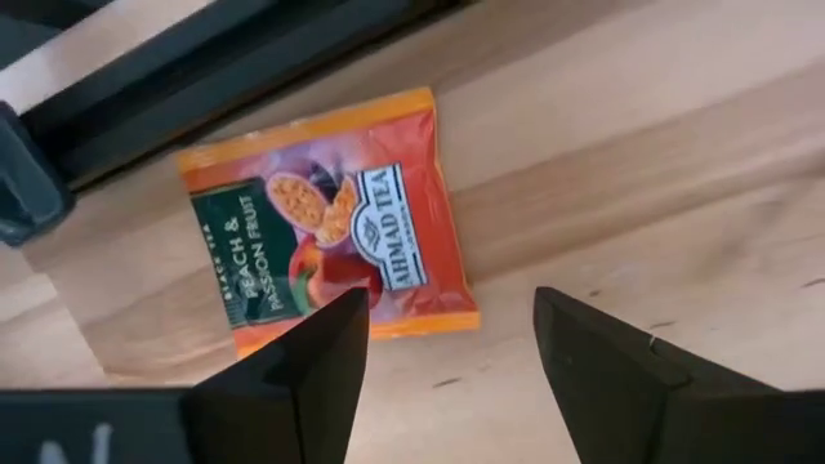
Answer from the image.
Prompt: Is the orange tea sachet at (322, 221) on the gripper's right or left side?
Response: For the orange tea sachet at (322, 221), it's left.

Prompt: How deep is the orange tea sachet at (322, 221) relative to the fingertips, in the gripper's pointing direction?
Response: 1.4 cm more.

